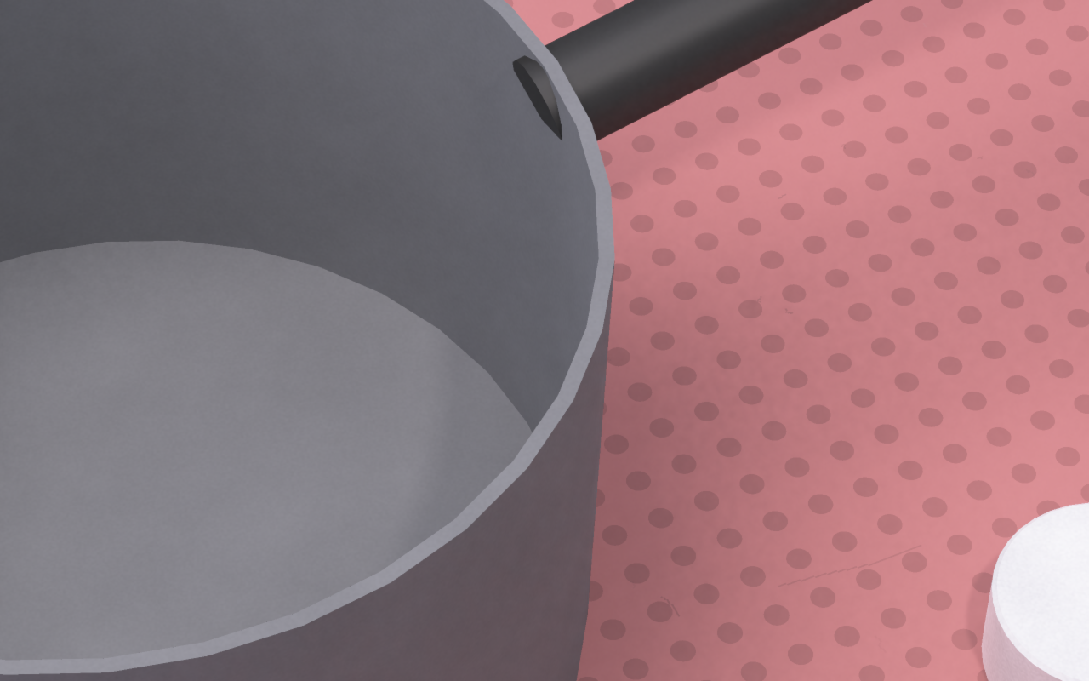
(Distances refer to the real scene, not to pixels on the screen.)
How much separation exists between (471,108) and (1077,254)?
16.2cm

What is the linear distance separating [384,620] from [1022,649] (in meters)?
0.158

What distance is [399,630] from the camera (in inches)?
26.83

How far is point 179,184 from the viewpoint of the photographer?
2.785ft

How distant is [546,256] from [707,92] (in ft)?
0.429

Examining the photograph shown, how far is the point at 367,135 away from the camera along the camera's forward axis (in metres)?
0.817

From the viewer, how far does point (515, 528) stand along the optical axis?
694mm

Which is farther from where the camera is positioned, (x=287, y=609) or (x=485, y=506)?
(x=287, y=609)

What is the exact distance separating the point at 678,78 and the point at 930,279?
133 mm

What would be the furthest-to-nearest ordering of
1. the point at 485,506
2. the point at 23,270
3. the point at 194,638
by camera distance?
the point at 23,270 > the point at 194,638 > the point at 485,506

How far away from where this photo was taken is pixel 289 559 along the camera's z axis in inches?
31.78

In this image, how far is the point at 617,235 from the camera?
871mm

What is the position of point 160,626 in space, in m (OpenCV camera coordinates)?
(-0.080, 0.059, 0.796)

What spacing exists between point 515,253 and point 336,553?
75mm

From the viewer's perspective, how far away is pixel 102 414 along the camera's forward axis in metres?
0.831

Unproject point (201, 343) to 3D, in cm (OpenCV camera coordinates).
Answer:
(-7.6, 0.1, 84.4)

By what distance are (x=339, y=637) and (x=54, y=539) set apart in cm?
15.5

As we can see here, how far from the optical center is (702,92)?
89.9 centimetres

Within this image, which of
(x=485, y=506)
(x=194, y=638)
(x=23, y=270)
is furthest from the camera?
(x=23, y=270)

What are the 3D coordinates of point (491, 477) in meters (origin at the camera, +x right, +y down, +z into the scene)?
(-0.011, 0.029, 0.821)

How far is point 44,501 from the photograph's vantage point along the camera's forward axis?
0.816m

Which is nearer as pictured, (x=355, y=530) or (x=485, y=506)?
(x=485, y=506)

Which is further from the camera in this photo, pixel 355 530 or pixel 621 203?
pixel 621 203
